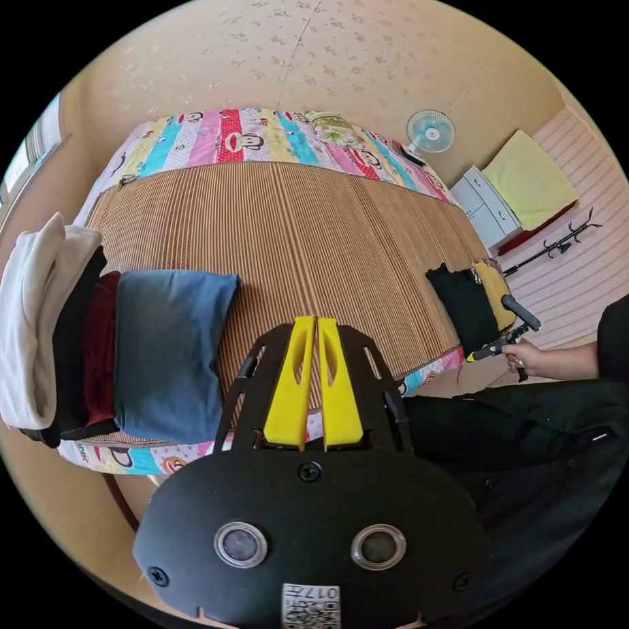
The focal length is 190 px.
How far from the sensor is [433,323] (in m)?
0.592

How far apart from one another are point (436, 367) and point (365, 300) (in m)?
0.334

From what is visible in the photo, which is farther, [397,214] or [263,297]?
[397,214]

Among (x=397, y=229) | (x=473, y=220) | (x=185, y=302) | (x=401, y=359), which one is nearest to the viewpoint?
(x=185, y=302)

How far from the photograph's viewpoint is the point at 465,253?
0.857 meters

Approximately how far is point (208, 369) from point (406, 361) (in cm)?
51.6

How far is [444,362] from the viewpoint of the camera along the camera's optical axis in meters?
0.559

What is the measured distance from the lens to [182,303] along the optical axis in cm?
34.9

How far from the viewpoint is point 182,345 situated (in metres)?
0.326

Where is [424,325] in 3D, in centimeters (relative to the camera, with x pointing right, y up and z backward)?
(36.8, -3.5, -57.8)

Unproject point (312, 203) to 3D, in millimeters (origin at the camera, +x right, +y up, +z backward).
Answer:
(-10, 380, -598)

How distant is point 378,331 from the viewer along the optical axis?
1.697 feet

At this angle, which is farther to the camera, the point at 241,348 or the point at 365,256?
the point at 365,256

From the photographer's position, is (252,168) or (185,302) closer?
(185,302)

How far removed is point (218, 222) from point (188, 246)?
4.31 inches

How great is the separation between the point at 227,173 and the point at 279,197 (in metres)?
0.236

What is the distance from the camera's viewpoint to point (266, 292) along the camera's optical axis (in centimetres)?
45.5

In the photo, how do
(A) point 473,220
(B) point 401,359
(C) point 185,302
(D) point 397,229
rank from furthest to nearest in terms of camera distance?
(A) point 473,220 → (D) point 397,229 → (B) point 401,359 → (C) point 185,302

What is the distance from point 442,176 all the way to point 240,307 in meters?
2.647

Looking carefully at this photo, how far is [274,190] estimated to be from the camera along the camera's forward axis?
0.569 meters

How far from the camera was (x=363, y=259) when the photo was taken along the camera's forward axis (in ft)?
1.927

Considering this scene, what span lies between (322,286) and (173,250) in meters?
0.420

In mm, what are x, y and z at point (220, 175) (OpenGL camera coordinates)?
(-335, 493, -530)
